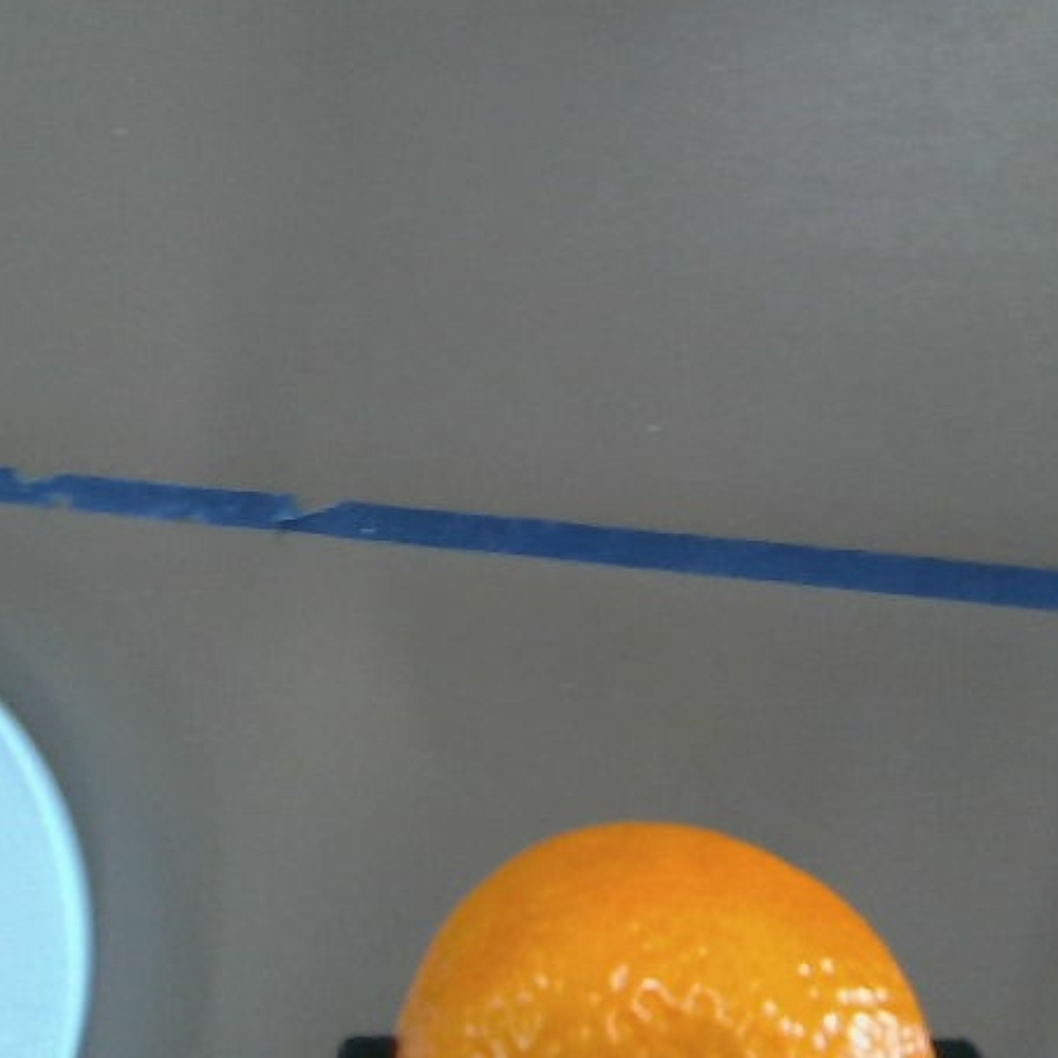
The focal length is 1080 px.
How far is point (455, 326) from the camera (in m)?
0.287
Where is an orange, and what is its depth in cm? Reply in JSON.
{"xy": [623, 939], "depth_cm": 13.9}
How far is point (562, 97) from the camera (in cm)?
29.0
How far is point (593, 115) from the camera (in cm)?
28.8
